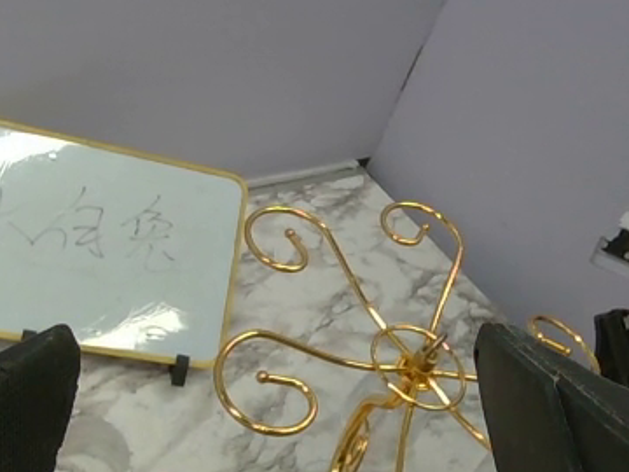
what is distance of the spot at pixel x=327, y=182 to the camera
[millimeters] Digits only.

1055

How far away does the spot at pixel x=416, y=97 sit from the point where this was shot? [millimeters] Digits only.

1068

Give me the range from the camera to the spot at pixel x=135, y=333. [millimeters] Digits only.

677

The spot at pixel x=327, y=182 is how far from the spot at pixel x=261, y=198? [millimeters] Digits only.

129

Distance of the spot at pixel x=579, y=432 from the lens? [millimeters] Digits only.

96

How much more distant than the spot at pixel x=261, y=198 is the spot at pixel x=400, y=193? [millimeters] Digits only.

162

